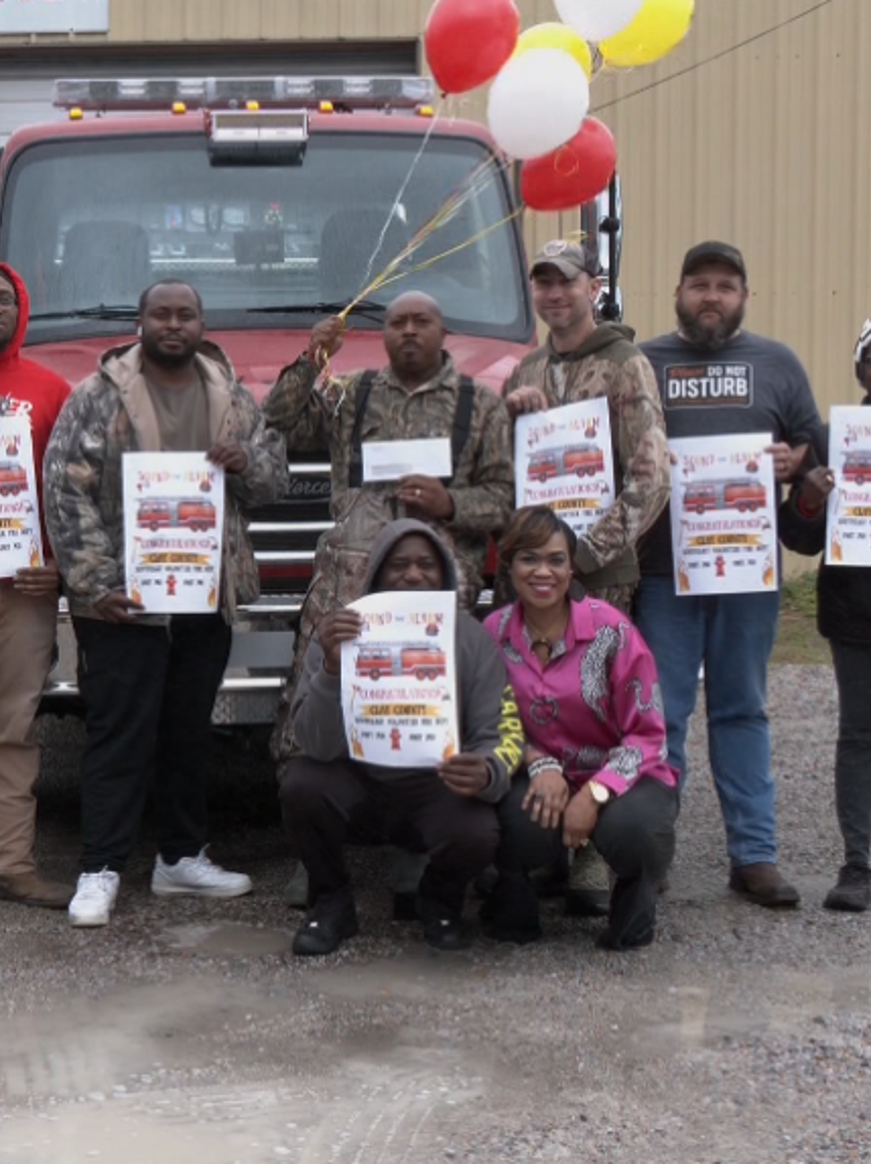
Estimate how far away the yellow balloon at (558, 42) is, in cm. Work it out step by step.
Edges: (519, 34), (596, 57)
Actual size ≈ 24.7 cm
Size in pixels = sqrt((596 - 519)^2 + (57 - 34)^2) = 80 px
Focal length ≈ 1930 px
Depth = focal length * actual size / size in pixels = 1930 * 24.7 / 80 = 595.9 cm
